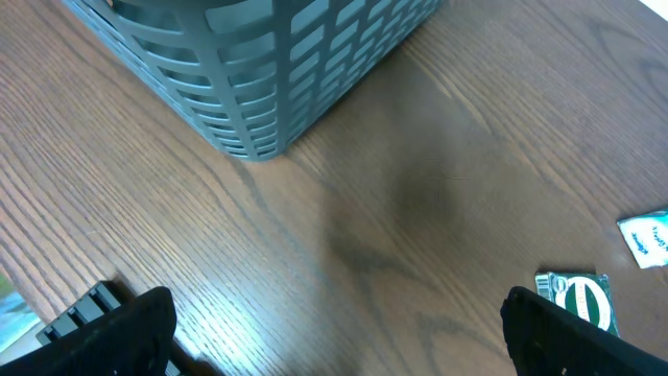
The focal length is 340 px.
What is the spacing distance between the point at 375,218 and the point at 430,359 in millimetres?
143

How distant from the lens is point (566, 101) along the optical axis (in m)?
0.418

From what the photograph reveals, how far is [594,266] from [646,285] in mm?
60

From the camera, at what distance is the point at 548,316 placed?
76 millimetres

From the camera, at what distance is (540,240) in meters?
0.363

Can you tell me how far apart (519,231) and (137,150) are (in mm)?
408

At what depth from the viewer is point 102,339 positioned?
0.070 m

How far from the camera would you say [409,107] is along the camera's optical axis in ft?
1.280

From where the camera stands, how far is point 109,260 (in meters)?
0.310

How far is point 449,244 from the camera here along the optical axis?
0.350 m

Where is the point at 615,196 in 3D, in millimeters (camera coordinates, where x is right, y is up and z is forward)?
(323, -9, 388)

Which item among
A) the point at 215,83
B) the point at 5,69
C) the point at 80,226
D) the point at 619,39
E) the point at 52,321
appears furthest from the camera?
the point at 619,39

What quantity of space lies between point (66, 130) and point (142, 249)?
14.8cm

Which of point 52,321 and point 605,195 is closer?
point 52,321

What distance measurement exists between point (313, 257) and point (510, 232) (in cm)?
21.2

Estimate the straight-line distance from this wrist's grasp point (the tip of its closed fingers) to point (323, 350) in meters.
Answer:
0.243

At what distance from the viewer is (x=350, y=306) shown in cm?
32.3

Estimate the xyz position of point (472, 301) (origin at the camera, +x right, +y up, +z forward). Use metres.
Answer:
(0.135, -0.112, 0.337)

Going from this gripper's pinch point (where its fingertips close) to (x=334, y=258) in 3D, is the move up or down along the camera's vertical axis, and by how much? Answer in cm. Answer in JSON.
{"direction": "down", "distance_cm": 3.4}

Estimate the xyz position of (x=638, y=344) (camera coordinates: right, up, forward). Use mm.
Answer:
(308, -158, 343)

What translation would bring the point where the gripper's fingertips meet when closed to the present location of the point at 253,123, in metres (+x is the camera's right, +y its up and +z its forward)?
(-0.058, 0.080, 0.144)

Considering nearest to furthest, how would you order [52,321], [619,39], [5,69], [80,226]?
[52,321] → [80,226] → [5,69] → [619,39]

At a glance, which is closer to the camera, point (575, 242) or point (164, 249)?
point (164, 249)

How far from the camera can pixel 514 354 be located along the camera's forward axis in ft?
0.293

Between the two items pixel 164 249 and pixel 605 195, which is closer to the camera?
pixel 164 249

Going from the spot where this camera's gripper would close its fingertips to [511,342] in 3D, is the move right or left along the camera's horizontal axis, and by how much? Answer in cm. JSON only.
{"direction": "right", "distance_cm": 4.8}

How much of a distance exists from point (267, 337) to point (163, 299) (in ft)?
0.786
